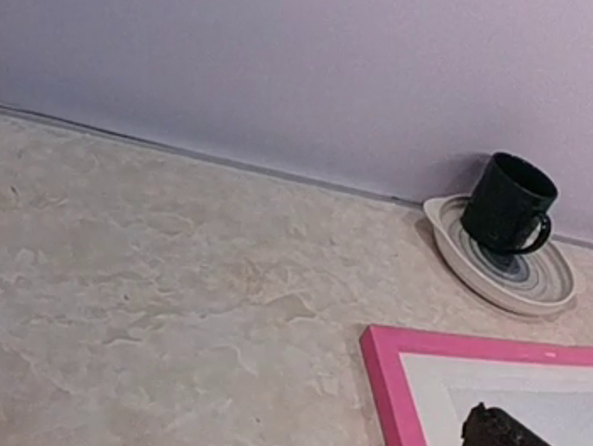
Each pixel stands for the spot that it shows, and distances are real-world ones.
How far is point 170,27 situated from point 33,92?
0.160 metres

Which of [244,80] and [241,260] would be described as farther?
[244,80]

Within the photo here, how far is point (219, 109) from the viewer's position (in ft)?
1.990

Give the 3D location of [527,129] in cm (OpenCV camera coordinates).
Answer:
(28.5, -10.7, 69.1)

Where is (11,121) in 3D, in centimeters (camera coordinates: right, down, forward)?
(-27.4, -9.5, 52.4)

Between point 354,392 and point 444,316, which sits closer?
point 354,392

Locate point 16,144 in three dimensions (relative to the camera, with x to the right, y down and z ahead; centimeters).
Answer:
(-25.6, -6.9, 50.3)

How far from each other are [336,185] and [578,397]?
1.147ft

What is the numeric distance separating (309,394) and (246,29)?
1.127ft

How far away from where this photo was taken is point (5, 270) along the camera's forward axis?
397 mm

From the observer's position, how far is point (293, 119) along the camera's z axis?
0.629 meters

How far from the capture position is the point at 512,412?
0.473m

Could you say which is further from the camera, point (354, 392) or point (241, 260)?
point (241, 260)

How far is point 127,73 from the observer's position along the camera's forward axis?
565mm

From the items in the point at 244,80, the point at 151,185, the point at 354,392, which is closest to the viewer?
the point at 354,392

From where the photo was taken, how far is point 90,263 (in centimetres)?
43.8

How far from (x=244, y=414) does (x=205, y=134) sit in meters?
0.329

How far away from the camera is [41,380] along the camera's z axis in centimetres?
34.2

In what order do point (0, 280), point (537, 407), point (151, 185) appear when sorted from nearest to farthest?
point (0, 280) → point (537, 407) → point (151, 185)

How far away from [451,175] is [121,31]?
41.6cm

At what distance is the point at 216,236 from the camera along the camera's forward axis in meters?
0.521

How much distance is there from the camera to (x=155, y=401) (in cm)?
36.7

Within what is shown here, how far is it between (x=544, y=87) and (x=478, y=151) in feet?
0.367
